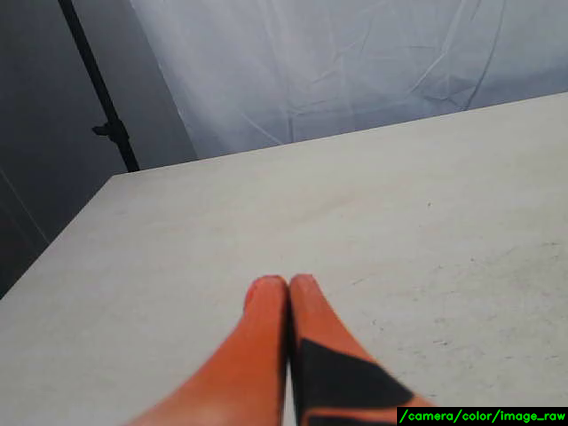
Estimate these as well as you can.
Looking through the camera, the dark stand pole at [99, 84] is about 0.690m away.
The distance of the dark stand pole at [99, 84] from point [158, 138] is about 0.131m.
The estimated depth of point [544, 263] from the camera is 0.356m.
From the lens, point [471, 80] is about 0.661m away.
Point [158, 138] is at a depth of 0.771m.
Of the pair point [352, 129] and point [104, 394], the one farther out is point [352, 129].
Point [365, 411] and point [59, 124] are 0.871m apart.
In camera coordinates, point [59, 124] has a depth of 0.807m.
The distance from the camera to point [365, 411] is 0.060m.
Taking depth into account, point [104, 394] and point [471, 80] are 0.620m apart.
